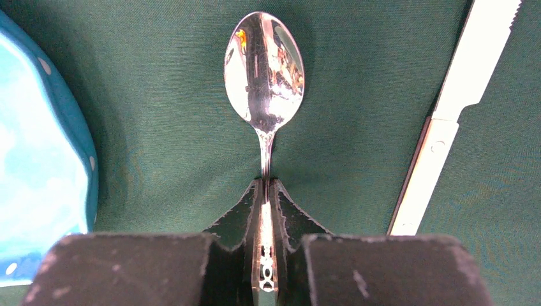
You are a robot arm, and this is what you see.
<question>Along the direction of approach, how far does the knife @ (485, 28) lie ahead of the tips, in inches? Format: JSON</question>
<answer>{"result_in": 1.1}</answer>
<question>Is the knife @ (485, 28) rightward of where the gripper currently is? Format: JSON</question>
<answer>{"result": true}</answer>
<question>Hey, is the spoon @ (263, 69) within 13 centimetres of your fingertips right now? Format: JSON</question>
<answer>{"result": true}</answer>
